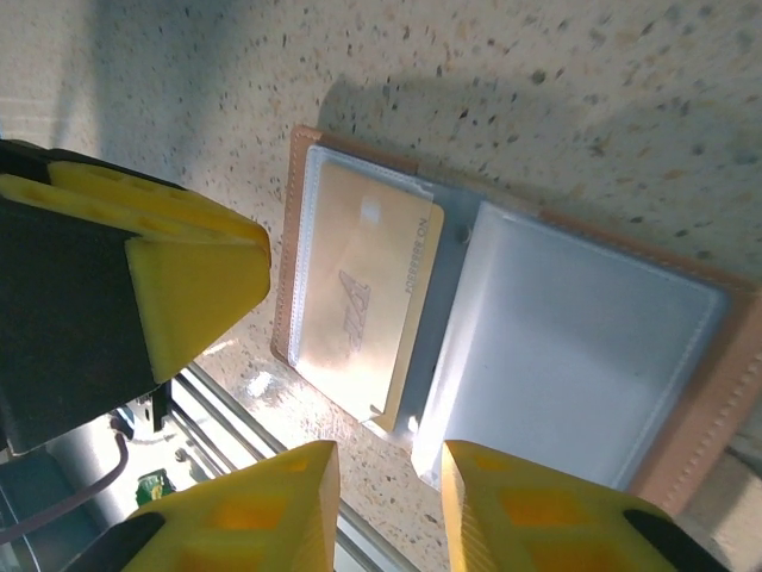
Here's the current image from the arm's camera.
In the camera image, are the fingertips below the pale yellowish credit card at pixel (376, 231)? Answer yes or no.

Yes.

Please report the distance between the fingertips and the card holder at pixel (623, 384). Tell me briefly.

About 61 mm.

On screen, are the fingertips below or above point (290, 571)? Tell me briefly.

The fingertips appear above point (290, 571) in the photo.

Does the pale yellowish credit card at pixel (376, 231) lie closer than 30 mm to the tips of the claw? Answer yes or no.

No

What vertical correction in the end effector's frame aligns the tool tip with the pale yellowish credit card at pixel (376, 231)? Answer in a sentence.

Shift 23 mm up.

